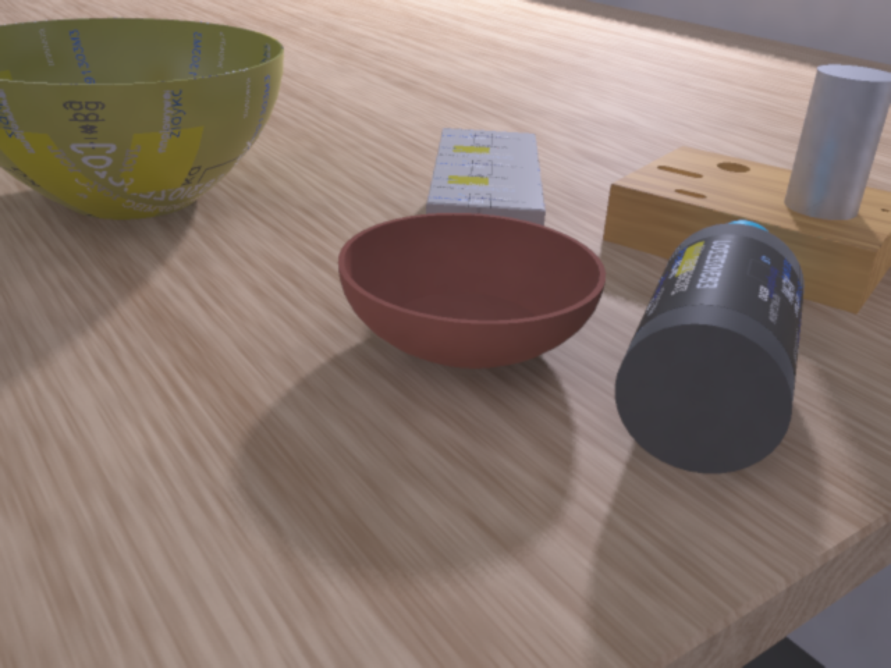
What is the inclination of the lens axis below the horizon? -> 29°
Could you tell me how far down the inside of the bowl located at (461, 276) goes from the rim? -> 3.0 cm
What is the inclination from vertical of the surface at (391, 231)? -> 7°
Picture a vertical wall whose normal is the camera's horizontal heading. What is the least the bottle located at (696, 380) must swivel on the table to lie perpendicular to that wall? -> 21°
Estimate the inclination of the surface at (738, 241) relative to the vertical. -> 88°
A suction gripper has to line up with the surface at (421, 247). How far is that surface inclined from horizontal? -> 63°
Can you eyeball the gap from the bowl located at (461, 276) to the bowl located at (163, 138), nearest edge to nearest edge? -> 10.8 cm
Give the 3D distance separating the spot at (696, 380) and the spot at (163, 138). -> 27.6 cm
